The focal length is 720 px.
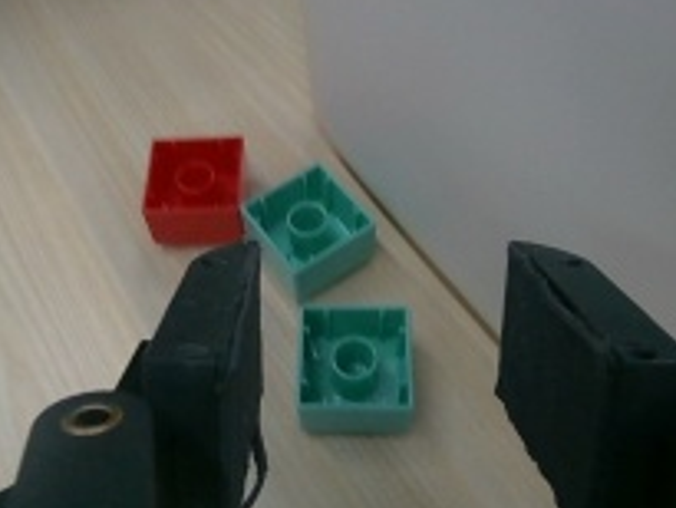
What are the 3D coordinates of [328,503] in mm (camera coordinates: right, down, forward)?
(-3, 69, 199)

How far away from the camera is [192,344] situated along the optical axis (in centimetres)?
7.5

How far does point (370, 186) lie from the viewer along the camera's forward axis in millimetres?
244

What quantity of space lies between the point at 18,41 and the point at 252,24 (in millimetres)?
102

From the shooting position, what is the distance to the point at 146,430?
66mm

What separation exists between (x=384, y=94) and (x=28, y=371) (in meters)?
0.139

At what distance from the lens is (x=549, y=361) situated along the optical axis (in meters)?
0.084

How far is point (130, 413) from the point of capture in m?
0.068

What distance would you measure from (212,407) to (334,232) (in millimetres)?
163

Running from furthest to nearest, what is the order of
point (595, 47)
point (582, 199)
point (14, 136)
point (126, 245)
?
point (14, 136), point (126, 245), point (582, 199), point (595, 47)

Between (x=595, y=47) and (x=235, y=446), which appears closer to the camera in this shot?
(x=235, y=446)

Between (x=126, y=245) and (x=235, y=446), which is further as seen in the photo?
(x=126, y=245)

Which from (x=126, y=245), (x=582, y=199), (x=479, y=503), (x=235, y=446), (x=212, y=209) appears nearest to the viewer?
(x=235, y=446)

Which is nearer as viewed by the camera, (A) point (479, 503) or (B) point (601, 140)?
(B) point (601, 140)

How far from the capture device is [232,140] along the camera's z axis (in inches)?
9.55

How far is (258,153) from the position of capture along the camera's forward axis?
269mm

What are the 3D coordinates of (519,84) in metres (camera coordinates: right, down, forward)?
(0.036, -0.034, 0.142)

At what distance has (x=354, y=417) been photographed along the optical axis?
19.5cm

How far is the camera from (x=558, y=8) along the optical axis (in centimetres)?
12.0

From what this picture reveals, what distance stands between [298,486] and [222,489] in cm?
13.3

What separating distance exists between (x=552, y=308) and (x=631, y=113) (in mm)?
52

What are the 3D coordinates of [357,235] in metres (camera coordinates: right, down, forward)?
(0.006, -0.006, 0.222)

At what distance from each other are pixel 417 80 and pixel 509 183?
35mm
